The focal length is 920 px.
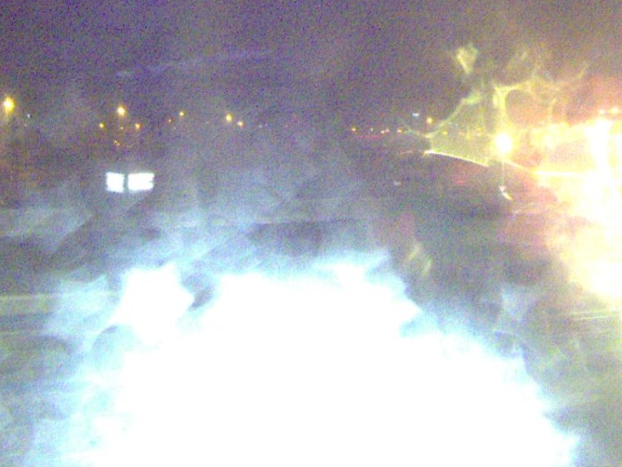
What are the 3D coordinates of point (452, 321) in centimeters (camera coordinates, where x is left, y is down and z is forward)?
(-58, 35, 392)

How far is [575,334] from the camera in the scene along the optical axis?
3650mm

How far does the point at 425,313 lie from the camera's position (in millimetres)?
4011

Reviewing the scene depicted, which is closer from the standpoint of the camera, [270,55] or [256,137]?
[256,137]

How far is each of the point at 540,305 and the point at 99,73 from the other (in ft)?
44.2

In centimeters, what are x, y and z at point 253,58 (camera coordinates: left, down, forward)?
(119, -341, 1830)

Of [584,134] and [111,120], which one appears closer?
[111,120]

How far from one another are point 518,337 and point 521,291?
40 centimetres

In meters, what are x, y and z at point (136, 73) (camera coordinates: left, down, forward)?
(3.40, -2.97, 17.35)

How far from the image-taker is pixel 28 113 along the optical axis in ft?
56.0

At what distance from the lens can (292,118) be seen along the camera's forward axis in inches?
722

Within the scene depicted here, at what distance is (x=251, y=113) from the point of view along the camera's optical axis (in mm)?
18349

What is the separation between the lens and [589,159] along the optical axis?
23.6 m

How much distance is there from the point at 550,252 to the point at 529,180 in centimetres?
950

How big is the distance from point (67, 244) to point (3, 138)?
24.3ft

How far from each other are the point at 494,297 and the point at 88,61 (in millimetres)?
13558

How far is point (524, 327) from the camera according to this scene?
3.73m

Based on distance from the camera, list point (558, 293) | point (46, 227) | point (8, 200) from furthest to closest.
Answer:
1. point (8, 200)
2. point (46, 227)
3. point (558, 293)

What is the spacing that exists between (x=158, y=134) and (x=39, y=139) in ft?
7.75

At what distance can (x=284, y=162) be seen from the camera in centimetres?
1824

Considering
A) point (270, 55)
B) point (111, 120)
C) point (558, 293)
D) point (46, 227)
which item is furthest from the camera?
point (270, 55)

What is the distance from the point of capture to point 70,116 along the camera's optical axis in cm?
1770

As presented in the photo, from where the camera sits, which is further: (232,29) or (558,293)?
(232,29)
